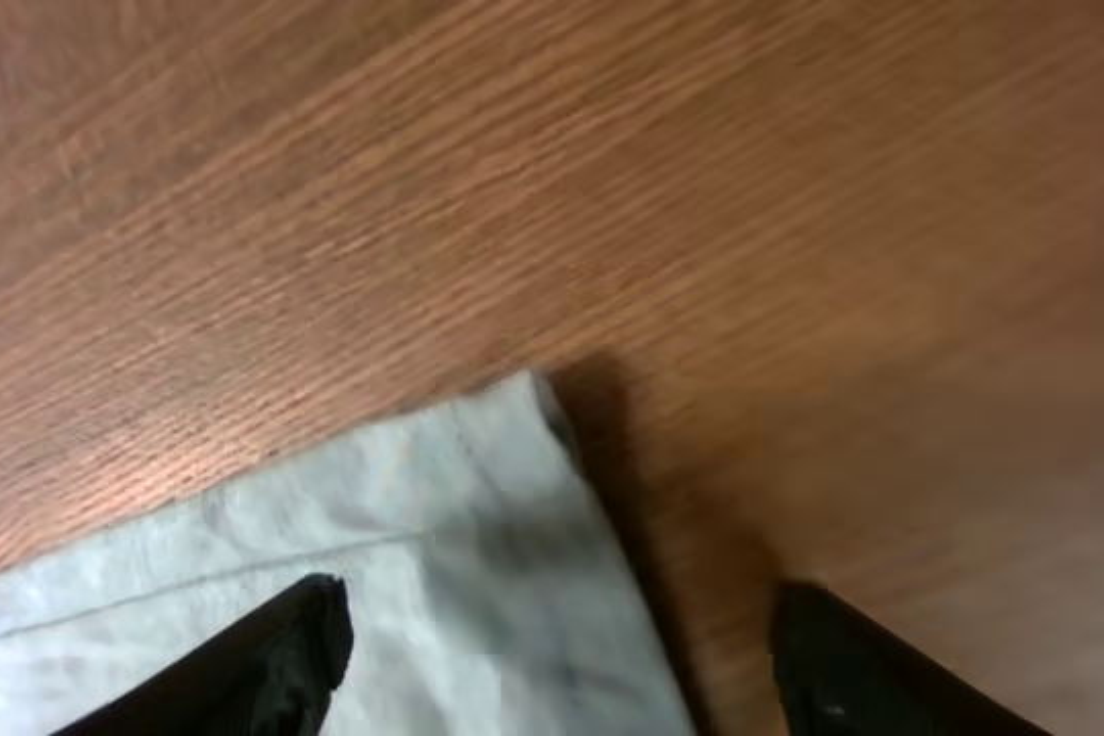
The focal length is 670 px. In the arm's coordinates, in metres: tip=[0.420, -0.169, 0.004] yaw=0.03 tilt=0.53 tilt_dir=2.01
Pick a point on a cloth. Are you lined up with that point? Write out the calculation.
Cloth: pixel (426, 520)
Spot straight below the gripper: (575, 587)
Offset right in the picture ≈ -0.027 m
Offset up in the picture ≈ 0.009 m
Picture right, in the arm's axes = (cos(yaw), sin(yaw)) = (cos(0.03), sin(0.03)) = (1.000, 0.030)
Picture up, in the arm's axes = (-sin(yaw), cos(yaw)) = (-0.030, 1.000)
Move = offset right · picture right + offset up · picture up = -0.027 · (1.000, 0.030) + 0.009 · (-0.030, 1.000) = (-0.027, 0.008) m
Target = tip + move = (0.420, -0.169) + (-0.027, 0.008) = (0.393, -0.161) m
Distance to move = √((-0.027)² + 0.008²) = 0.028 m
Lined up (within 0.02 m)? 0.028 ≥ 0.02, so no
